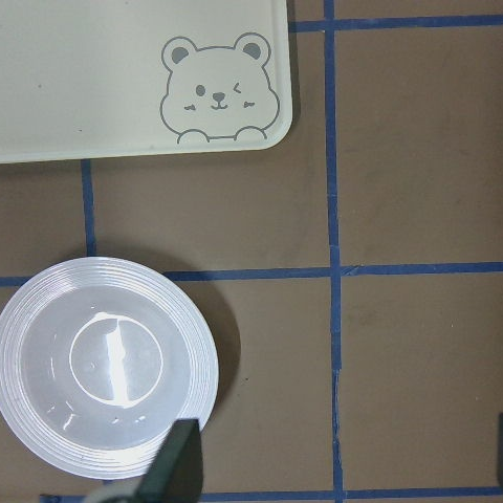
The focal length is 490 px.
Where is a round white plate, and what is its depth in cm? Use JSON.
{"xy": [102, 356], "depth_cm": 50.0}
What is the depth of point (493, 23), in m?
0.466
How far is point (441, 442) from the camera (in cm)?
51.2
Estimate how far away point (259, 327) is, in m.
0.501
